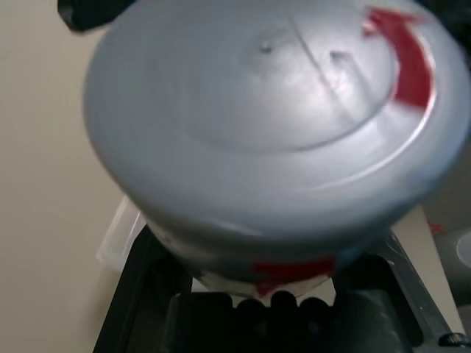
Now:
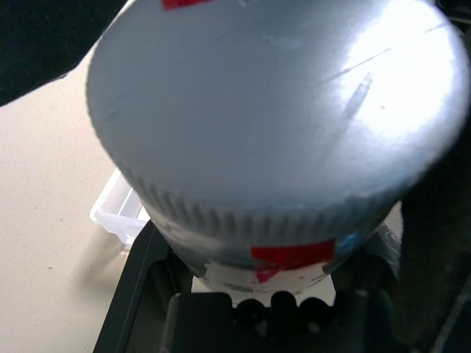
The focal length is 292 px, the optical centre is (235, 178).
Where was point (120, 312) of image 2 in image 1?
on the gripper
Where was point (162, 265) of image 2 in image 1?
on the gripper
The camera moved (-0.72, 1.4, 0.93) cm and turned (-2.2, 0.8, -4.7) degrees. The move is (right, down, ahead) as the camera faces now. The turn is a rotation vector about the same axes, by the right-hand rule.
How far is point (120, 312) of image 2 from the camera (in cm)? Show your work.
In image 1: it moves with the camera, so can't triangulate
Depth ≈ 7.0 cm
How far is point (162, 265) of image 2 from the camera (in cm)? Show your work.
In image 1: it moves with the camera, so can't triangulate
Depth ≈ 8.1 cm
